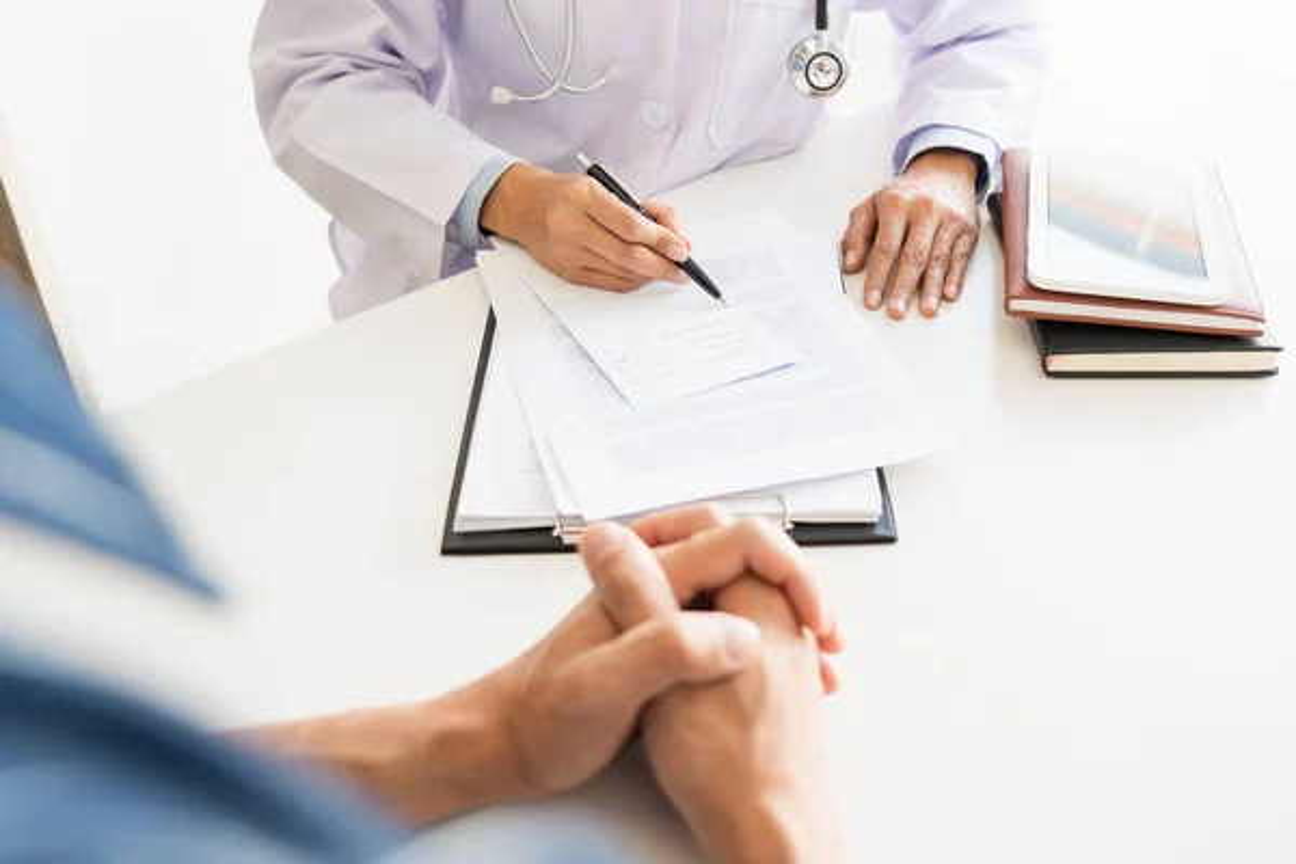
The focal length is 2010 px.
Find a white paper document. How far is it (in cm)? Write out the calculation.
Position in the image: (731, 417)
Edges: (519, 392), (912, 387)
Size in pixels = sqrt((912 - 519)^2 + (392 - 387)^2) = 393 px
True size ≈ 21.4 cm
Distance from the camera = focal length * true size / size in pixels = 2010 * 21.4 / 393 = 109.5 cm
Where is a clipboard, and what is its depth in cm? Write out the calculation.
Position in the image: (571, 532)
Edges: (454, 484), (895, 536)
Size in pixels = sqrt((895 - 454)^2 + (536 - 484)^2) = 444 px
True size ≈ 22.8 cm
Distance from the camera = focal length * true size / size in pixels = 2010 * 22.8 / 444 = 103.2 cm
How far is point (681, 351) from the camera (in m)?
1.139
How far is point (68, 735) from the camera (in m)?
0.588
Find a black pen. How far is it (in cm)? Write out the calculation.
Position in the image: (644, 212)
Edges: (579, 154), (726, 305)
Size in pixels = sqrt((726 - 579)^2 + (305 - 154)^2) = 211 px
True size ≈ 13.0 cm
Distance from the camera = focal length * true size / size in pixels = 2010 * 13.0 / 211 = 123.8 cm
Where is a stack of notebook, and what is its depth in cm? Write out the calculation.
Position in the image: (1128, 320)
Edges: (1005, 264), (1275, 372)
Size in pixels = sqrt((1275 - 1005)^2 + (372 - 264)^2) = 291 px
True size ≈ 16.5 cm
Distance from the camera = focal length * true size / size in pixels = 2010 * 16.5 / 291 = 114.0 cm
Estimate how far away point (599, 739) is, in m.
0.882
